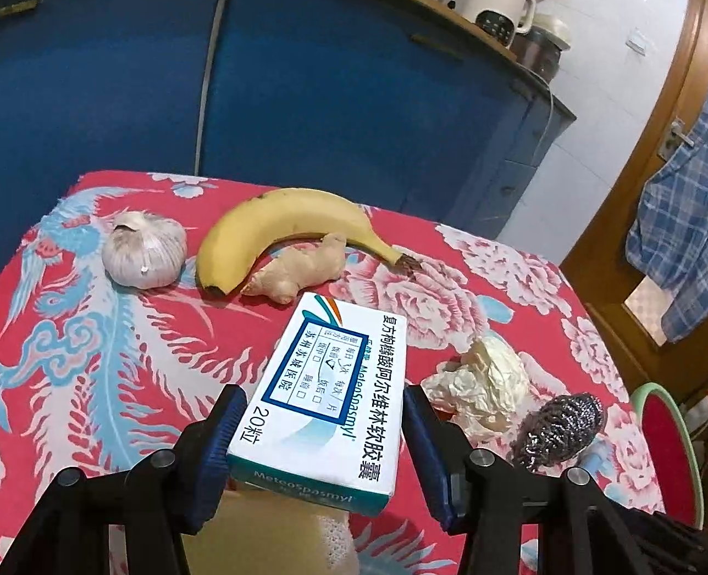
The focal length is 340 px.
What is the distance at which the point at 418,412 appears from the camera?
0.326 feet

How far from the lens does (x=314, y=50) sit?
1.211 feet

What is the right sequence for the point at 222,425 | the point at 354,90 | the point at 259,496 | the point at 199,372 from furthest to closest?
the point at 354,90
the point at 199,372
the point at 259,496
the point at 222,425

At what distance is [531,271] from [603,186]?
1012mm

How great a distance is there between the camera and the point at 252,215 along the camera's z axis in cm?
20.7

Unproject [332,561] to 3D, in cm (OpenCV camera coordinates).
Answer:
(-0.6, 10.0, 9.4)

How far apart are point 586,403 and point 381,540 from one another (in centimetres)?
14.9

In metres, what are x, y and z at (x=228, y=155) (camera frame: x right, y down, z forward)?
(-0.167, -0.183, 0.416)

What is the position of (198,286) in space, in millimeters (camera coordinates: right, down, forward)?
(-95, -1, 193)

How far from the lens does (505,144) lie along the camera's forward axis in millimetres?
847

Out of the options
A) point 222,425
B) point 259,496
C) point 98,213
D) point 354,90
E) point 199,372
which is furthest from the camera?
point 354,90

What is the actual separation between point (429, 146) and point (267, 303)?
59.3 cm

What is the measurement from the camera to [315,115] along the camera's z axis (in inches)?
17.80

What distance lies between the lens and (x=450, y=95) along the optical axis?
58.1 centimetres

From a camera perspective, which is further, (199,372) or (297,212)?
(297,212)

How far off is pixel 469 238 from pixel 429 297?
137mm

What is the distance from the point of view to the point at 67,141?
24.9 centimetres

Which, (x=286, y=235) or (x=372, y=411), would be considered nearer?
(x=372, y=411)

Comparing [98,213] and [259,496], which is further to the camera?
[98,213]

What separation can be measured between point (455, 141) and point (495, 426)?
70.0 cm

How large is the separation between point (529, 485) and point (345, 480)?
1.92 inches

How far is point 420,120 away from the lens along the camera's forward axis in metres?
0.59

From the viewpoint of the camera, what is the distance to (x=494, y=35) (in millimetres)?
644
